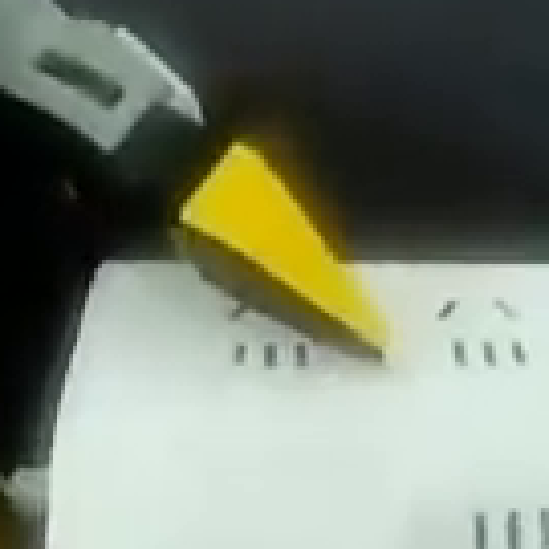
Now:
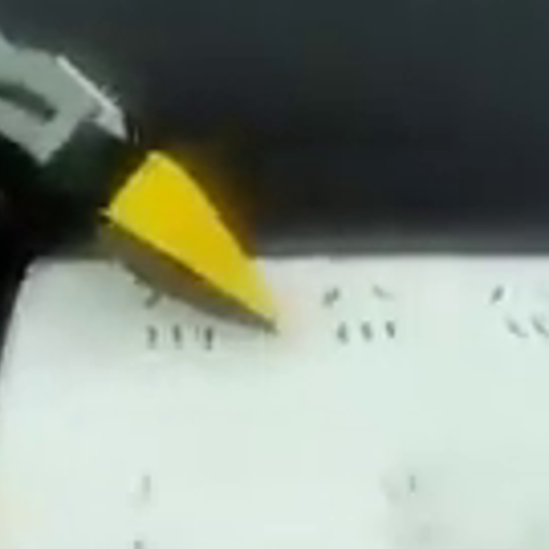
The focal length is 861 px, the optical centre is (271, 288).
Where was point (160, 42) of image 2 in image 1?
[235, 23]
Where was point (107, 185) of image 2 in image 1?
[180, 177]
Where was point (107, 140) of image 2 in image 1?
[180, 125]
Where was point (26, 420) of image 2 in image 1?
[90, 446]
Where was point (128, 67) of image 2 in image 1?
[202, 47]
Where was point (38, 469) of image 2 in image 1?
[103, 502]
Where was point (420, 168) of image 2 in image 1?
[529, 163]
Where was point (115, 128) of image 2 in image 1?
[189, 111]
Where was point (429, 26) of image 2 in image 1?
[531, 9]
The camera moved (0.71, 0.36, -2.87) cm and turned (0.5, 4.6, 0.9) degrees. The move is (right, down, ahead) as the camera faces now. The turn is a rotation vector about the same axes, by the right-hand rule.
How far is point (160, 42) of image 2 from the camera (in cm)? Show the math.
In image 1: (235, 23)
Lens distortion: too large to triangulate
Estimated depth ≈ 32.5 cm
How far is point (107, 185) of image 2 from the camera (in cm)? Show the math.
In image 1: (180, 177)
Lens distortion: small
With the camera's turn undone = (180, 177) rotated by (-0.5, -4.6, -0.9) degrees = (108, 185)
Parallax in x = 108 - 107 = 1 px, too small to triangulate
Estimated depth ≈ 20.3 cm
